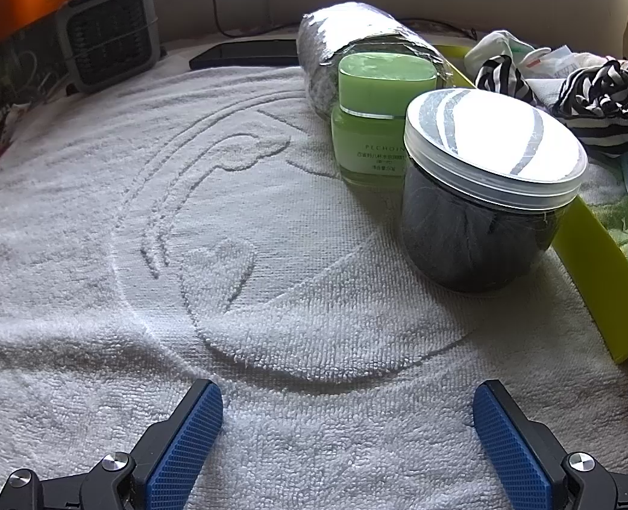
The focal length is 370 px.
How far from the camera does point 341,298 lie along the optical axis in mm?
142

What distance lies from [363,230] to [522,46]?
0.224 m

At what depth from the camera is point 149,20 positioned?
34.4cm

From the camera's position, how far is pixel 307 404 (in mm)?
114

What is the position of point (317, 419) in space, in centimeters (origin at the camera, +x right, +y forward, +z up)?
(0.0, 11.0, -5.2)

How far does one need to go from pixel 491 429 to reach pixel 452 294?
0.061m

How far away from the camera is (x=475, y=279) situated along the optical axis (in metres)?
0.133

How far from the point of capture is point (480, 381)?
0.373 ft

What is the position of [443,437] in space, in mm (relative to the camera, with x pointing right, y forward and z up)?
(40, 102, -57)

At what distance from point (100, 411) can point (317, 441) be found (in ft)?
0.270

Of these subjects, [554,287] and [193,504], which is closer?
[193,504]

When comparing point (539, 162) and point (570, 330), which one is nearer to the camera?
point (539, 162)

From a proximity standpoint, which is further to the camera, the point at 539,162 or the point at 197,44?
the point at 197,44

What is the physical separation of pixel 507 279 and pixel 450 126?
0.212ft

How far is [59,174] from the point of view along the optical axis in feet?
0.777

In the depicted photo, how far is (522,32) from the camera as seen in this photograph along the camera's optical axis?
0.476 meters

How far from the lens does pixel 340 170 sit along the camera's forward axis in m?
0.195

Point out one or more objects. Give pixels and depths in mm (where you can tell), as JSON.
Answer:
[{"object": "phone", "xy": [244, 55], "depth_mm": 344}, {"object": "wrapped roll", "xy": [364, 45], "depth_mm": 184}, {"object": "green jar", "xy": [383, 117], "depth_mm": 156}, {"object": "clear lid", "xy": [489, 195]}, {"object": "small fan", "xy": [112, 34], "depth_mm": 326}]
